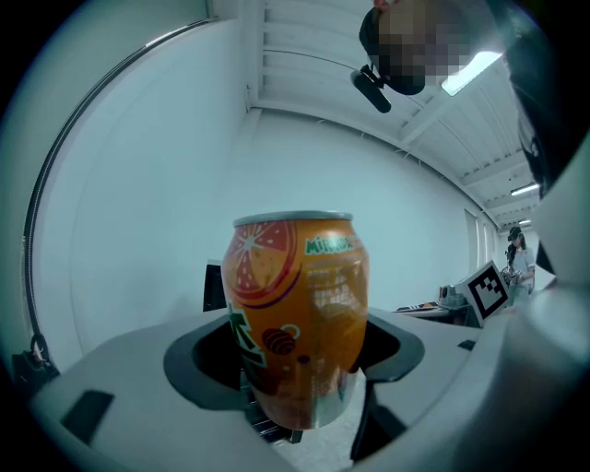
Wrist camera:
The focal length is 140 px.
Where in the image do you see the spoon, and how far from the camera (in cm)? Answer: spoon not found
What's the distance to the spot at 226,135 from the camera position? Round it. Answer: 97 cm
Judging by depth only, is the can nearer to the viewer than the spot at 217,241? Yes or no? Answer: yes
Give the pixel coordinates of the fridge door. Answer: fridge door not found
